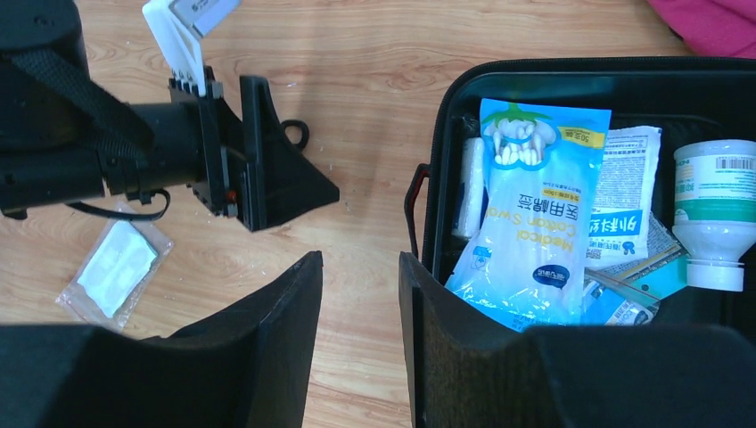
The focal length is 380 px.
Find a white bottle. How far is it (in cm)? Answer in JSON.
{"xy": [715, 173], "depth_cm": 25.3}
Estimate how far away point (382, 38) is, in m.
0.37
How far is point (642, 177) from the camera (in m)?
0.26
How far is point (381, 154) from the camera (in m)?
0.36
